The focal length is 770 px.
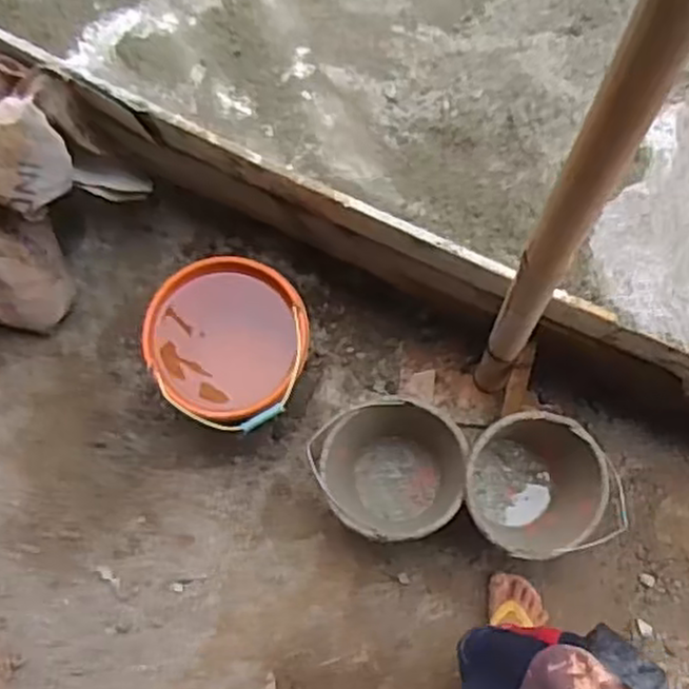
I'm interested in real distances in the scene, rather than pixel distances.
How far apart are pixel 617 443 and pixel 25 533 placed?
108.6 cm

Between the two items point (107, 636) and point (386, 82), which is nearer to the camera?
point (107, 636)

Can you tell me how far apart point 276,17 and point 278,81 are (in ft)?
0.472

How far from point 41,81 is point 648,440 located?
1176mm

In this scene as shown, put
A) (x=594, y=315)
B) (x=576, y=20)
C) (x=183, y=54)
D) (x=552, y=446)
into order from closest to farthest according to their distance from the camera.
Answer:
(x=594, y=315) < (x=552, y=446) < (x=576, y=20) < (x=183, y=54)

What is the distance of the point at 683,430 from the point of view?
1370mm

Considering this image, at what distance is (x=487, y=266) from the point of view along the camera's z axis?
1167 millimetres

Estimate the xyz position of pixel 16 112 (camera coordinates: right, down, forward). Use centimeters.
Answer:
(-49.1, -33.8, 126.4)

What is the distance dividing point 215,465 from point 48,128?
0.608 metres

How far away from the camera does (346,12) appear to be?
5.463 feet

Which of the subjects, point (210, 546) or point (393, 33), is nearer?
point (210, 546)

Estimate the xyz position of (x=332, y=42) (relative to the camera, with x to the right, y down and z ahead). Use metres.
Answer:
(-0.018, -0.581, 1.638)

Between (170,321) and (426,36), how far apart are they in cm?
78.3

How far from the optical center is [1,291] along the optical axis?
4.638 ft

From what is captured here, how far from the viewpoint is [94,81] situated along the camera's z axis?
4.204 ft

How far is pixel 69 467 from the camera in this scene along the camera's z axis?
1.580m

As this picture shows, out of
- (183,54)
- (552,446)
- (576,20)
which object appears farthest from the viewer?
(183,54)

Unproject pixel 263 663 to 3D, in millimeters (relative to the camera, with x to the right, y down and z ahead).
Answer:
(-142, 559, 1283)

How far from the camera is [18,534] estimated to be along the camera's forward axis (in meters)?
1.405

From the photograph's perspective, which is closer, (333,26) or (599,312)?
(599,312)

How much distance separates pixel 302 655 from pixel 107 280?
0.828m

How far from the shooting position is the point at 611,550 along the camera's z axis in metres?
1.305

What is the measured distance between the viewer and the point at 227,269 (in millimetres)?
1305
